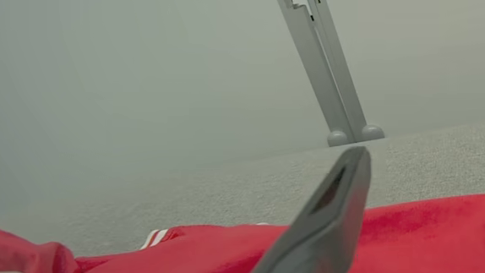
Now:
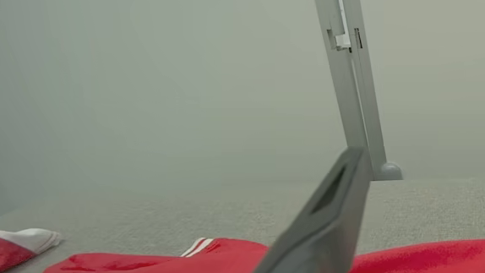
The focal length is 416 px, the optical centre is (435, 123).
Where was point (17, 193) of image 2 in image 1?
out of view
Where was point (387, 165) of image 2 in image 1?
[367, 127]
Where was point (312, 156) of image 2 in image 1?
[286, 127]
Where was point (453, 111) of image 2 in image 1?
[429, 60]
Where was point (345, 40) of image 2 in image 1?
out of view
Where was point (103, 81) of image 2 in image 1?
[47, 75]
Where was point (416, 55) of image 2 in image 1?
[382, 3]
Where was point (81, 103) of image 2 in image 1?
[29, 102]
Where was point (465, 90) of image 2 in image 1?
[439, 36]
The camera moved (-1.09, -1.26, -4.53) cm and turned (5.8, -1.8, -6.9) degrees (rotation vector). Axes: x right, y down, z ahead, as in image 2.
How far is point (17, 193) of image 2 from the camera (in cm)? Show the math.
In image 1: out of view, so can't triangulate
Depth ≈ 95.9 cm
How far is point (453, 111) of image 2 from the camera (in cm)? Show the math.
In image 1: (429, 60)
Lens distortion: small
With the camera's turn undone = (429, 60) rotated by (-5.8, 1.8, 6.9) degrees = (447, 103)
Parallax in y = 103 - 111 = -8 px, too small to triangulate
Depth ≈ 74.3 cm
